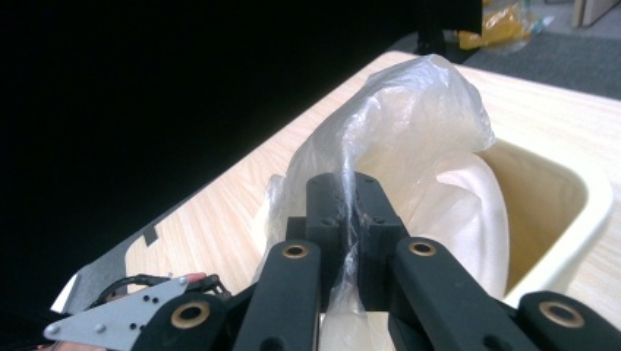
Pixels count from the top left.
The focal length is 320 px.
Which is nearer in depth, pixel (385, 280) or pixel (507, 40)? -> pixel (385, 280)
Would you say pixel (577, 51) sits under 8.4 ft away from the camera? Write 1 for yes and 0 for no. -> 1
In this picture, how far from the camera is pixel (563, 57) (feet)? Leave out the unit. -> 4.3
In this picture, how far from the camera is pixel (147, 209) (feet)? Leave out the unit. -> 4.3
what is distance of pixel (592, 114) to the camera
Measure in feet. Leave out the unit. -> 1.1
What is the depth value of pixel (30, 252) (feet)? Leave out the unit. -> 3.9
